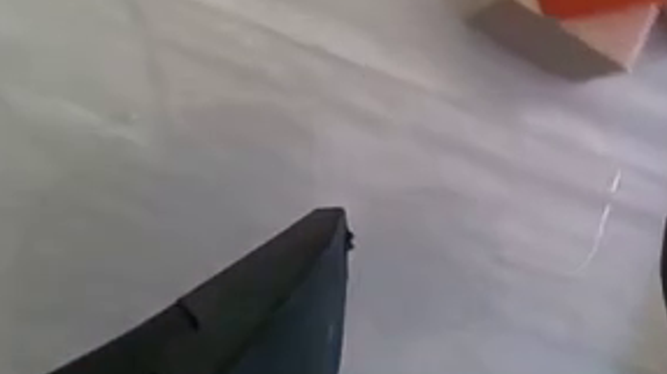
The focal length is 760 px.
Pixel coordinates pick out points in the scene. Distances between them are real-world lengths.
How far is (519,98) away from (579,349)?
0.063 m

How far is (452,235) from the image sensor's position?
18.0cm

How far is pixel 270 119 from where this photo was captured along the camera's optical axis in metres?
0.175

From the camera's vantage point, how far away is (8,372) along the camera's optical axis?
171 millimetres

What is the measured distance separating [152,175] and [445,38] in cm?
7.4

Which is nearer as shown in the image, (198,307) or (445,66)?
(198,307)

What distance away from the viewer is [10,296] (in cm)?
17.1

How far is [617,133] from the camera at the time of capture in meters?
0.183

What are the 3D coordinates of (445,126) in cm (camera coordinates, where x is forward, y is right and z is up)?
(17.9, 2.7, 1.4)

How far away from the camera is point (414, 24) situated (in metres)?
0.178

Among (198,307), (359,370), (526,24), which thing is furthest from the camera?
(359,370)

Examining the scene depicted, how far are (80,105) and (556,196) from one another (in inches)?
4.38

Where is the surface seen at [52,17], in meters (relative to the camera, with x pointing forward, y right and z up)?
(0.170, -0.060, 0.037)

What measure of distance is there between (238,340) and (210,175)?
10.7 centimetres

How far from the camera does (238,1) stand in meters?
0.174

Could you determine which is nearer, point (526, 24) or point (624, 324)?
point (526, 24)

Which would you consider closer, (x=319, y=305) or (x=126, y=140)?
(x=319, y=305)

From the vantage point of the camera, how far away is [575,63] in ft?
0.547

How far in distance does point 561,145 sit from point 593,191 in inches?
0.57

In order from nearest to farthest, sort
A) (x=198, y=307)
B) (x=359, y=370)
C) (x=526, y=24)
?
1. (x=198, y=307)
2. (x=526, y=24)
3. (x=359, y=370)

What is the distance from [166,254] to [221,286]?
0.312 feet

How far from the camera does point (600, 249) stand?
0.602ft

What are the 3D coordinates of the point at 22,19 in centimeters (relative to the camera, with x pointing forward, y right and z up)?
(16.9, -6.6, 3.6)
